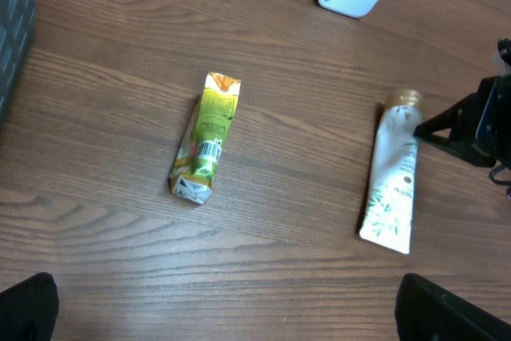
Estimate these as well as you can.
- Estimate how much forward motion is left before the fingertips come level with the white tube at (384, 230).
- 9.9 inches.
- How far do the fingertips need to slide left or right to match up with the green packet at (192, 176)?
- 1.1 inches to the left.
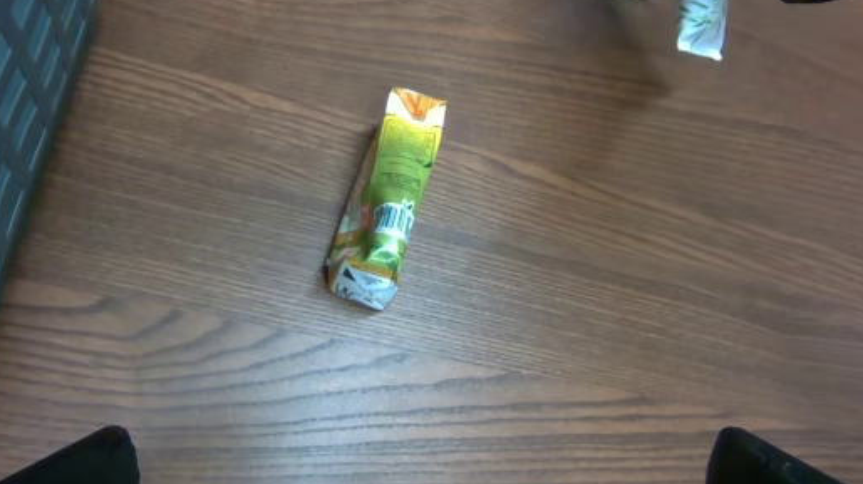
- Estimate how much forward motion is left before the fingertips come level with the green packet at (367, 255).
- 8.2 inches.
- How far do the fingertips need to slide left or right to match up with the green packet?
- 1.0 inches to the left.
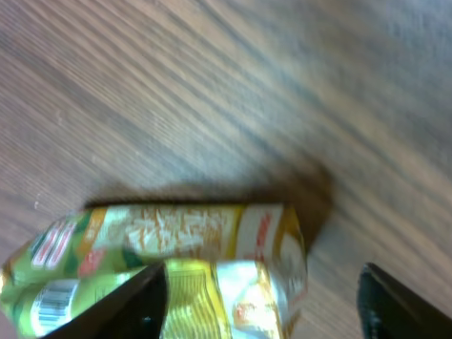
- Estimate how much forward motion is left before the fingertips come level with the barcode at (51, 315).
- 0.7 inches.
- How far do the fingertips need to slide left or right to match up with the barcode at (51, 315)?
- 3.5 inches to the left.
